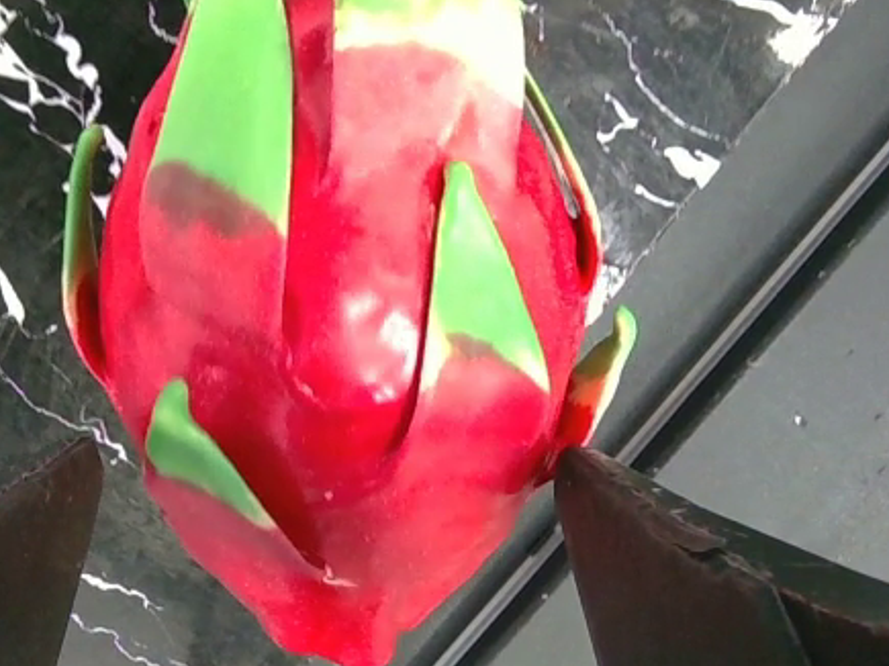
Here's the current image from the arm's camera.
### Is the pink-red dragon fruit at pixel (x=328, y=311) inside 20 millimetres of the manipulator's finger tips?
Nope.

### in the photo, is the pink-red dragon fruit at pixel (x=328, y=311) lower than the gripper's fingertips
Nope.

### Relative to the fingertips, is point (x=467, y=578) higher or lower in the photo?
Lower.

